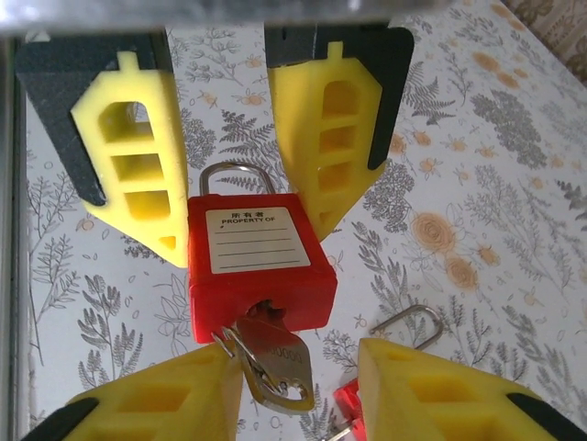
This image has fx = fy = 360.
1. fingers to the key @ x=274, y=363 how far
~1.6 centimetres
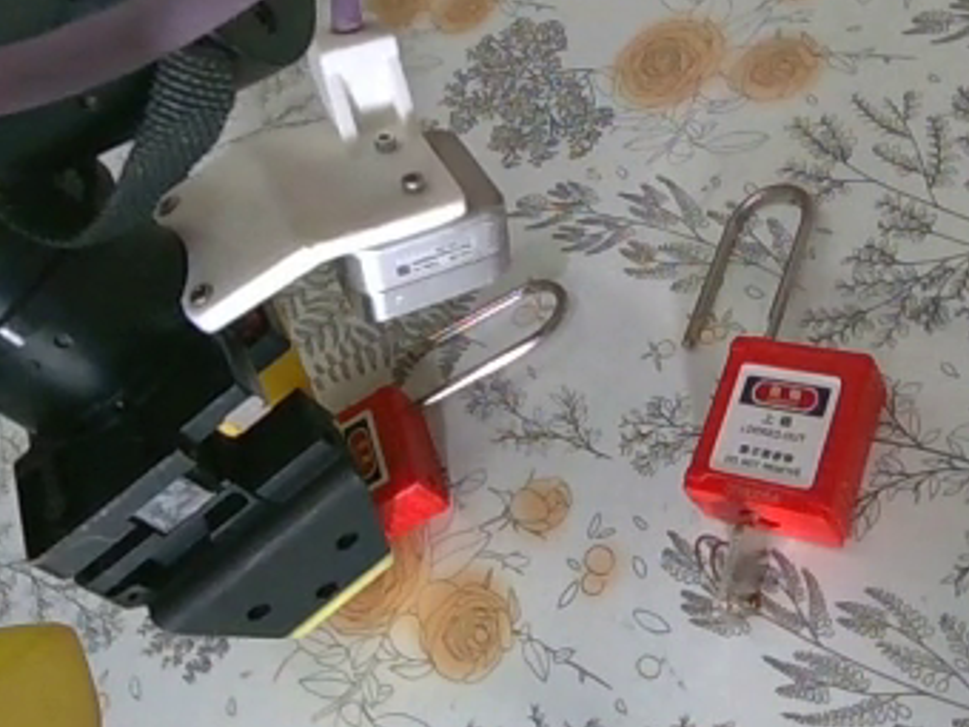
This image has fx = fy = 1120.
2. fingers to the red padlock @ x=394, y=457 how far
~23.6 centimetres
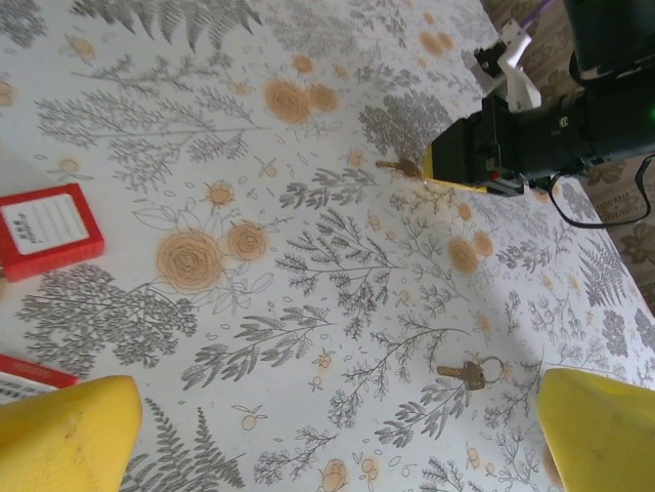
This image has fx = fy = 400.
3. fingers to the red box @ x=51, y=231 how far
~18.2 centimetres
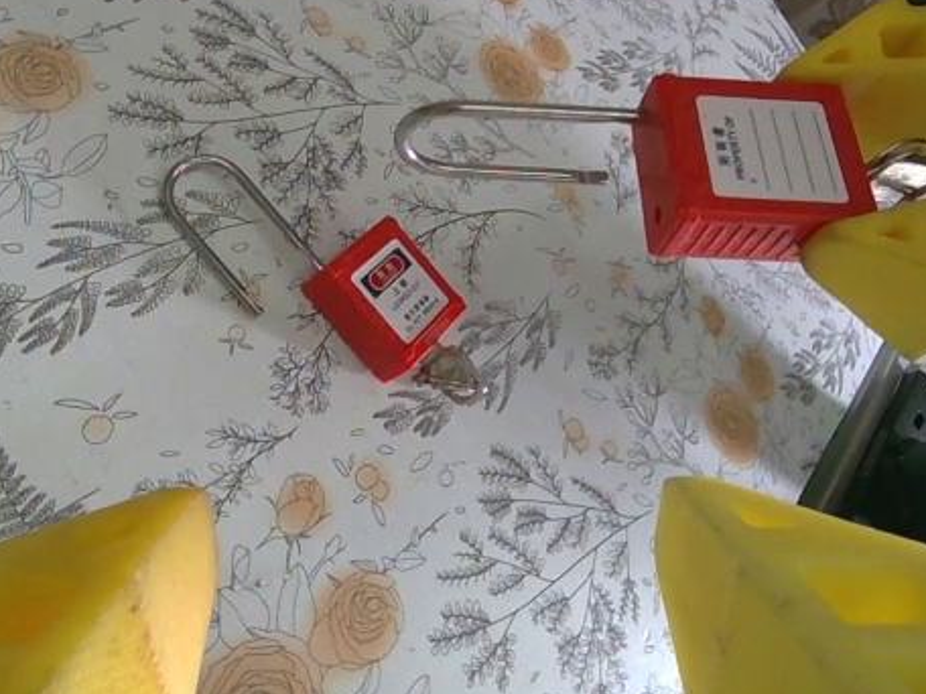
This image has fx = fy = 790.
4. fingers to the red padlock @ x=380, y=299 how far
~17.6 centimetres
